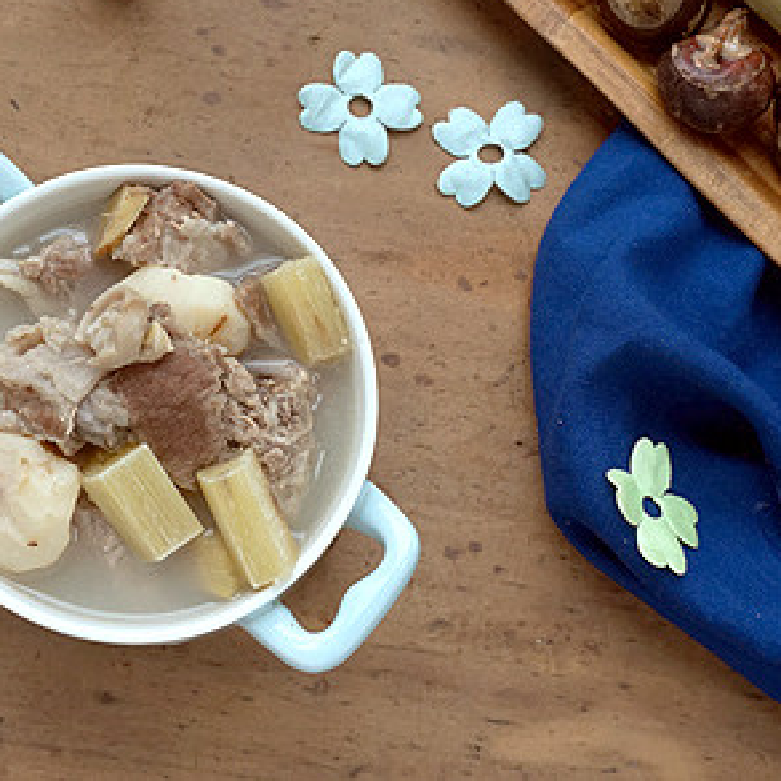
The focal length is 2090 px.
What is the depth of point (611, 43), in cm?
70.6
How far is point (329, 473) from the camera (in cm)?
65.6
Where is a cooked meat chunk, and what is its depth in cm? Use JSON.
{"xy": [219, 414], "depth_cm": 63.7}
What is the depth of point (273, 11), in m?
0.725
